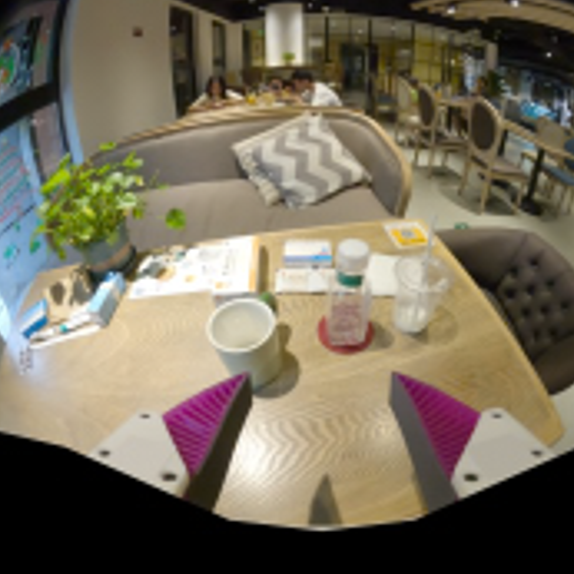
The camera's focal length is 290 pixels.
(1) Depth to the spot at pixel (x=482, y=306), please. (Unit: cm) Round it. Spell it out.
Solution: Forty-five centimetres
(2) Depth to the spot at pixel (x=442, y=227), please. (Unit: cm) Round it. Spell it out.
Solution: One hundred ninety-one centimetres
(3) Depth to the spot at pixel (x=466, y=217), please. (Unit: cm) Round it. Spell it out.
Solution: One hundred ninety-nine centimetres
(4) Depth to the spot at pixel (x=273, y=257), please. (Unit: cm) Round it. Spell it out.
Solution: Sixty centimetres
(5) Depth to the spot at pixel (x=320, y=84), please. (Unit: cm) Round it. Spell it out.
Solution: Two hundred twenty-one centimetres
